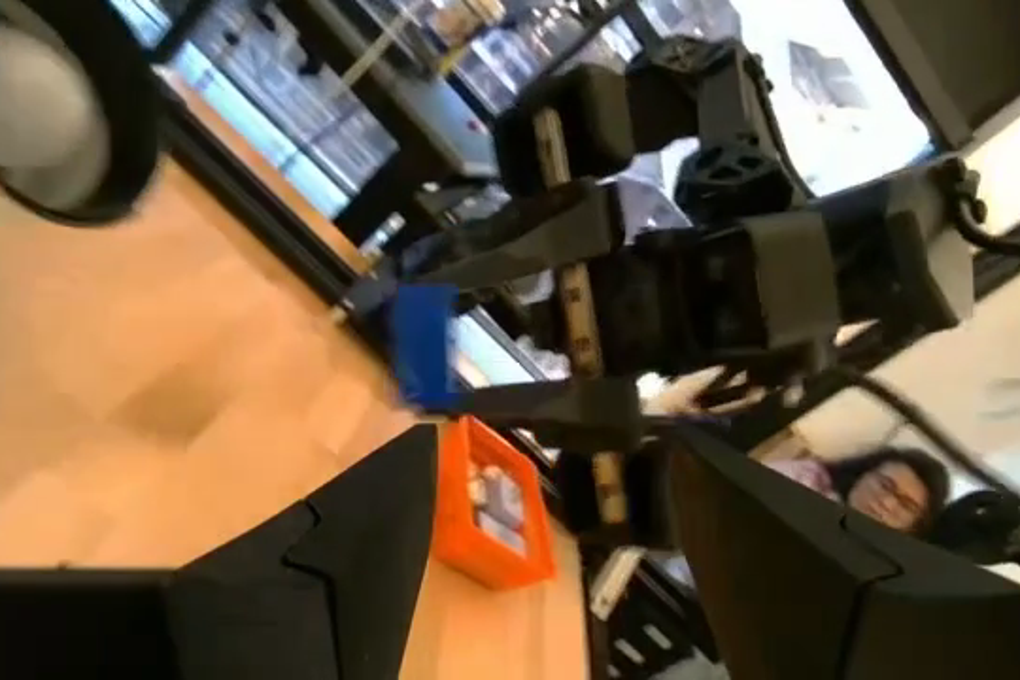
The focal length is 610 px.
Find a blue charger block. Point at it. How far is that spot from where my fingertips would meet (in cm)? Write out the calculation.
Where the fingertips would meet: pixel (551, 453), depth ≈ 11.0 cm
Blue charger block: pixel (424, 303), depth ≈ 17.8 cm
Forward = object depth − fingertip depth = 17.8 − 11.0 = 6.8 cm
Right of the fingertips ≈ -3.1 cm
Down from the fingertips ≈ -3.2 cm
Straight-line distance = √(forward² + right² + down²) = √(6.8² + (-3.1)² + (-3.2)²) = 8.1 cm
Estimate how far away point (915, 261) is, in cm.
22.7
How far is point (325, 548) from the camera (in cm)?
6.3
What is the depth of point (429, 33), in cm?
130.7
